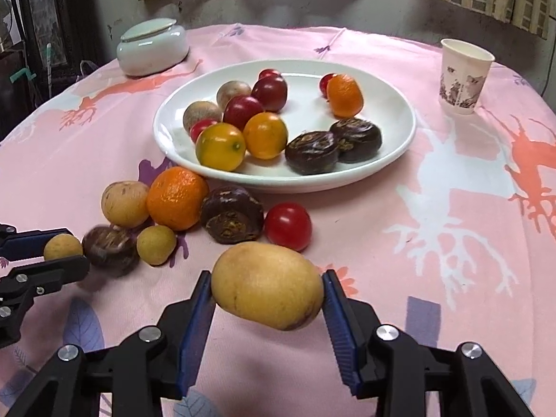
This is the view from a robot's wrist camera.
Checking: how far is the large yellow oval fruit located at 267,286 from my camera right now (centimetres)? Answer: 9.8 centimeters
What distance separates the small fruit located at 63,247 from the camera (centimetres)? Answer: 15.2 centimeters
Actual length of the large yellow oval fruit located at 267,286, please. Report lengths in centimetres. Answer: 4.3 centimeters
